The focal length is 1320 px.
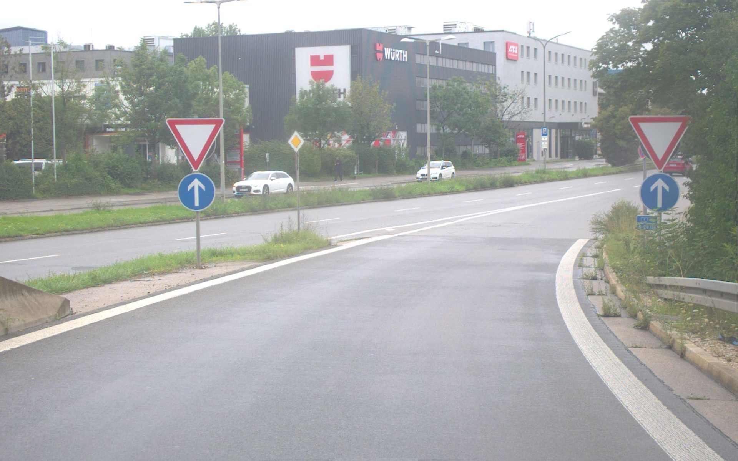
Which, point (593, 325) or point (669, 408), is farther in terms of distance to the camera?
point (593, 325)

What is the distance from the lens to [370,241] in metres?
35.0

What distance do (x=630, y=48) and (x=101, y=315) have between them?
44.8ft

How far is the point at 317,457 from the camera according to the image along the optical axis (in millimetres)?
7908

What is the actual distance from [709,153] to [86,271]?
40.0ft

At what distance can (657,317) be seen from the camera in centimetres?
1589

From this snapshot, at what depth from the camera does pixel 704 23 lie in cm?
2409

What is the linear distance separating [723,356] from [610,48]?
14.0 metres

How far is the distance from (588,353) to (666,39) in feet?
46.7

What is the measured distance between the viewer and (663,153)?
81.4 ft

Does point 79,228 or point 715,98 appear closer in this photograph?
point 715,98

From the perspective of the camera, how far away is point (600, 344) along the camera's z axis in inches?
560

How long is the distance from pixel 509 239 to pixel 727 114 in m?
15.7

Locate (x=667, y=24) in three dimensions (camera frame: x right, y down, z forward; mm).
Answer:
(5570, -3701, 24343)

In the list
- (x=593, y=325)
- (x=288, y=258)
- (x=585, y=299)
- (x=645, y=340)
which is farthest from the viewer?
(x=288, y=258)

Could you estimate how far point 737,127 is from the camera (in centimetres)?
2107

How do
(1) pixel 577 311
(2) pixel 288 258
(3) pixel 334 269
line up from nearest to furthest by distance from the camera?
1. (1) pixel 577 311
2. (3) pixel 334 269
3. (2) pixel 288 258

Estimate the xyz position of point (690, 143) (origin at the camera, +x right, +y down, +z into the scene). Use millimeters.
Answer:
(6086, -1531, 24767)

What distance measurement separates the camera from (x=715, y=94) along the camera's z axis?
927 inches

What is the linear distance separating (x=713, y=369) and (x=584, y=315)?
5.22 meters

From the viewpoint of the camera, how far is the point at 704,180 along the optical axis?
984 inches

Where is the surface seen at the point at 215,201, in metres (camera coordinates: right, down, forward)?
(-3.00, -0.49, 26.23)

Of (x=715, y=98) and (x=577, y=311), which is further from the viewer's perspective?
(x=715, y=98)
